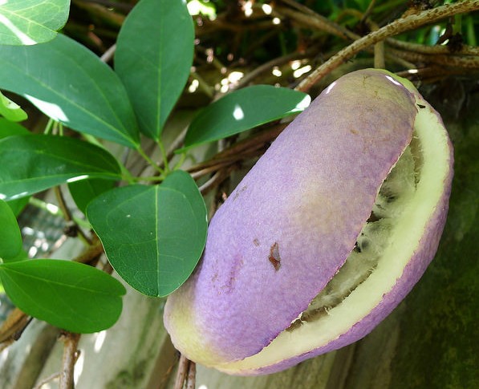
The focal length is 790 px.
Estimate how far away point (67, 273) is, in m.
0.25
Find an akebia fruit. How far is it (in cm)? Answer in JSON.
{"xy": [321, 230], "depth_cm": 21.3}
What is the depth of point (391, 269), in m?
0.23
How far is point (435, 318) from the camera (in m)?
0.27
